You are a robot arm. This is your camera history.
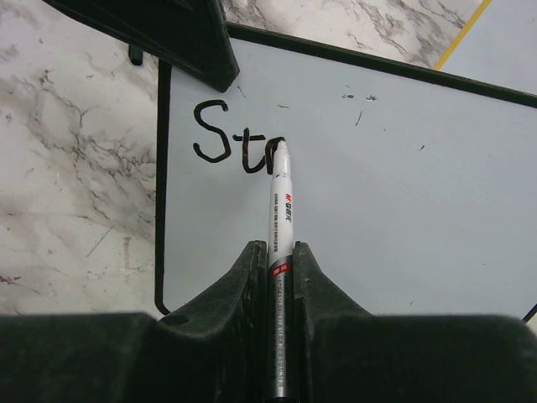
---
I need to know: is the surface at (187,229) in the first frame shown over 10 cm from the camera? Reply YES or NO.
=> YES.
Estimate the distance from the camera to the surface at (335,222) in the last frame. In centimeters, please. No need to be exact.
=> Approximately 23 cm.
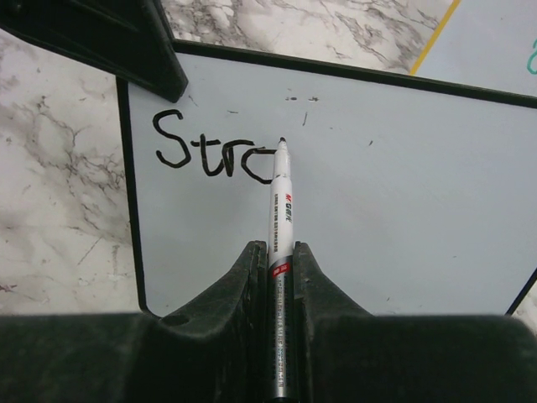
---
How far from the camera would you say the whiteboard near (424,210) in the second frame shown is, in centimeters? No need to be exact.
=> Approximately 24 cm.
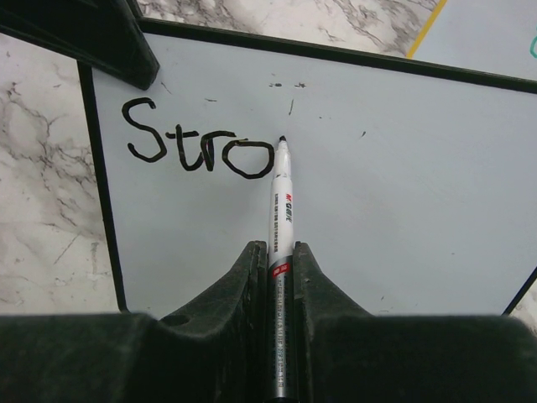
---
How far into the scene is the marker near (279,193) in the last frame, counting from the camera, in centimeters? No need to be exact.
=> Approximately 15 cm.
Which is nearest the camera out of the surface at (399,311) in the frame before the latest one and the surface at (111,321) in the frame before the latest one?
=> The surface at (111,321) in the frame before the latest one.
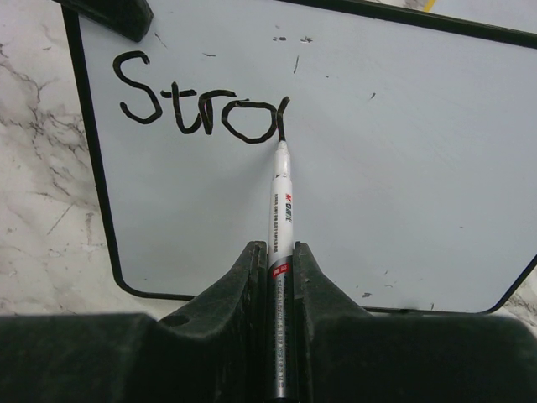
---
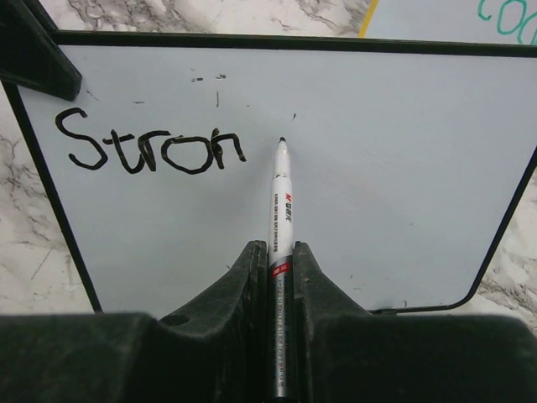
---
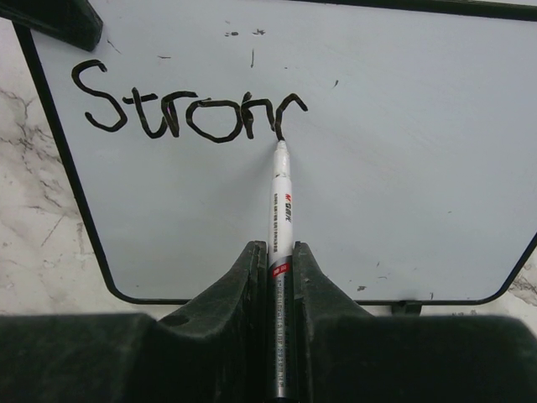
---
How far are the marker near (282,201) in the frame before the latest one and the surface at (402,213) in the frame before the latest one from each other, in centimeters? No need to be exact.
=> Approximately 12 cm.
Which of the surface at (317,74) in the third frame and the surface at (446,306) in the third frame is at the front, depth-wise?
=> The surface at (317,74) in the third frame.
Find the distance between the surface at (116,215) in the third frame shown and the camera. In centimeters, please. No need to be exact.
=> Approximately 23 cm.
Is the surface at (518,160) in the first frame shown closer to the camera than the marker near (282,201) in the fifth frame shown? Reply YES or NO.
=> NO.
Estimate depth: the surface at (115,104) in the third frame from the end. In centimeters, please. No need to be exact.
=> Approximately 19 cm.
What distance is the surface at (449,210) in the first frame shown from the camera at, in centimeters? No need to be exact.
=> Approximately 23 cm.
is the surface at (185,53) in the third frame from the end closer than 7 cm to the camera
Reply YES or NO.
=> NO.
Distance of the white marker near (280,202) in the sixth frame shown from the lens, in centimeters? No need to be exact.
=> Approximately 15 cm.
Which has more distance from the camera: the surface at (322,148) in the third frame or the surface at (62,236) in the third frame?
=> The surface at (62,236) in the third frame.
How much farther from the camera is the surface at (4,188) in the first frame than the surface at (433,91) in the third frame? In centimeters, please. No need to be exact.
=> 12 cm.
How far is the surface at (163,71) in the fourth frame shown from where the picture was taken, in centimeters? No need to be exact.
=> Approximately 18 cm.
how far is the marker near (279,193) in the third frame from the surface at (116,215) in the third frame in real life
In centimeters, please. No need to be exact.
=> Approximately 12 cm.
